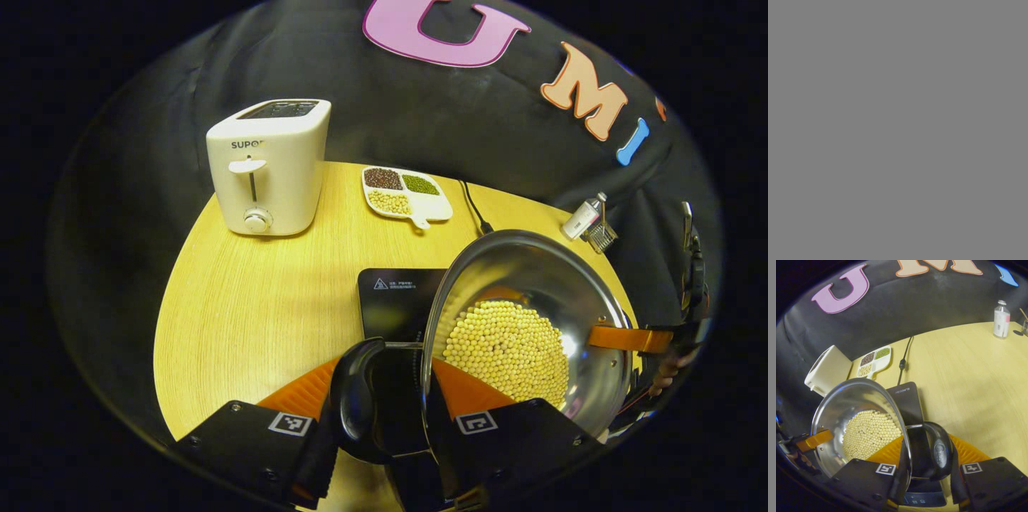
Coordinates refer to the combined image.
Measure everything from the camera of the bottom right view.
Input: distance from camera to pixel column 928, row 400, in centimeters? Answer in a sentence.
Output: Pixel column 928, row 400 lies at roughly 27.1 centimeters from the camera.
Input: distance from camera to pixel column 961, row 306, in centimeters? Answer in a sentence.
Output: Pixel column 961, row 306 lies at roughly 31.3 centimeters from the camera.
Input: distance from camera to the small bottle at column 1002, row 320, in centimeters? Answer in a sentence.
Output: The small bottle at column 1002, row 320 lies at roughly 19.7 centimeters from the camera.
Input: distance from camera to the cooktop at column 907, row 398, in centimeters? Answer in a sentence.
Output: The cooktop at column 907, row 398 lies at roughly 23.8 centimeters from the camera.
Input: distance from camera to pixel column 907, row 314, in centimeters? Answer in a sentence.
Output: Pixel column 907, row 314 lies at roughly 37.7 centimeters from the camera.
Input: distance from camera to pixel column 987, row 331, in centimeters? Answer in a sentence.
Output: Pixel column 987, row 331 lies at roughly 32.0 centimeters from the camera.
